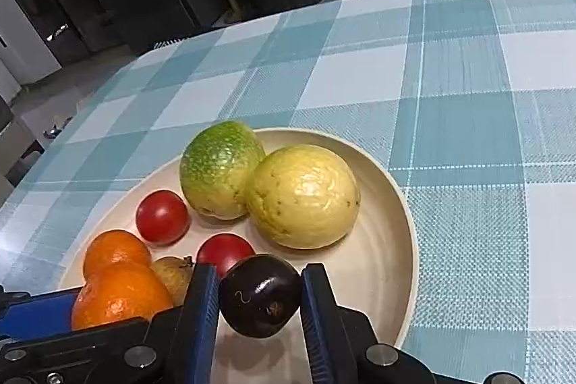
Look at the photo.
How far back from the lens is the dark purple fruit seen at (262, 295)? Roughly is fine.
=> Roughly 12 cm from the viewpoint.
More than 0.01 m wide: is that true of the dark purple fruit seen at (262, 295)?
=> yep
